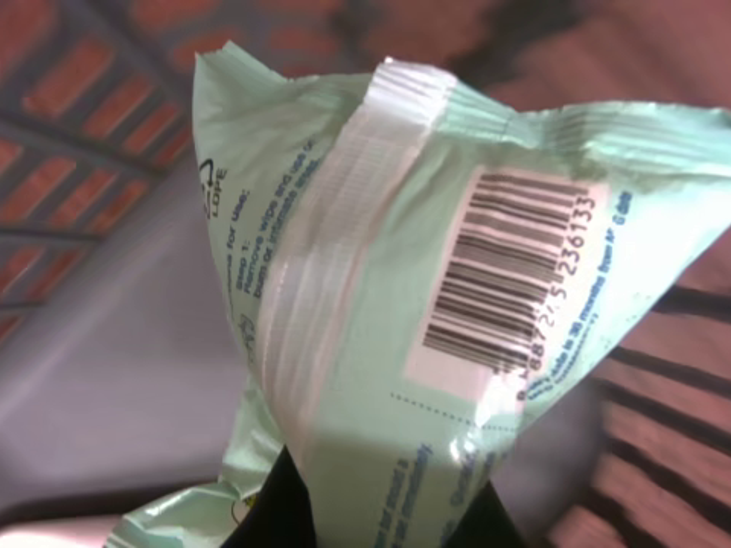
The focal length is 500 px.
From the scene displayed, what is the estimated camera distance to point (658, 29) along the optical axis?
0.750ft

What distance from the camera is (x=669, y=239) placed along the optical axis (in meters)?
0.07

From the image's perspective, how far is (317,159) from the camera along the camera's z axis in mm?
77

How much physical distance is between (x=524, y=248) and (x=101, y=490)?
0.23 m

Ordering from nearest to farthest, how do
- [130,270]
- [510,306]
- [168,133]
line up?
1. [510,306]
2. [168,133]
3. [130,270]

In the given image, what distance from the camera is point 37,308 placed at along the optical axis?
196 mm

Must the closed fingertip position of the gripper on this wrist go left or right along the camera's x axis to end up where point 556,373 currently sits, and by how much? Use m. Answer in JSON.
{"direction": "right", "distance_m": 0.027}

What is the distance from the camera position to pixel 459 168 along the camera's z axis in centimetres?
7.2

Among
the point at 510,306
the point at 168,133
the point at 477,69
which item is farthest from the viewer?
the point at 477,69

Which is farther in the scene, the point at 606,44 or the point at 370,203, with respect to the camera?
the point at 606,44

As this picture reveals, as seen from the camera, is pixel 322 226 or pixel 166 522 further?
pixel 166 522

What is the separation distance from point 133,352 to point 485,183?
0.19 m

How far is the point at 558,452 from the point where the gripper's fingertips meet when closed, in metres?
0.15

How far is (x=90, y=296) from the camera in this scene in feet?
0.67

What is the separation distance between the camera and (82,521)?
22.1 cm

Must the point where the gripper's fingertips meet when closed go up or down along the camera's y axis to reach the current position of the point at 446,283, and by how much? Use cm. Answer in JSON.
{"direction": "up", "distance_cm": 3.3}

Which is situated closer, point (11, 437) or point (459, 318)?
point (459, 318)

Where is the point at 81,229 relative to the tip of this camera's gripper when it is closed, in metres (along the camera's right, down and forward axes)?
(-0.103, -0.050, 0.085)

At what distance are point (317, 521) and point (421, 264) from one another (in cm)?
3.5

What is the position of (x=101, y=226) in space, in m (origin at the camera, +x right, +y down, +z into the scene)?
(-0.100, -0.018, 0.187)

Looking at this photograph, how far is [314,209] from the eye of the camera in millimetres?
74

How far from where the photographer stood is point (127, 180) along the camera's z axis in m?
0.18

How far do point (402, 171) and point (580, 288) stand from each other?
30mm

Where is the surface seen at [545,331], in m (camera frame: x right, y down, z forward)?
(0.024, 0.008, 0.066)

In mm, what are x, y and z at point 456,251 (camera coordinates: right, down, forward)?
(12, -3, 67)

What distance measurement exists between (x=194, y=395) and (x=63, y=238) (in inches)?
3.29

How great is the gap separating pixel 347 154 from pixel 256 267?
0.88 inches
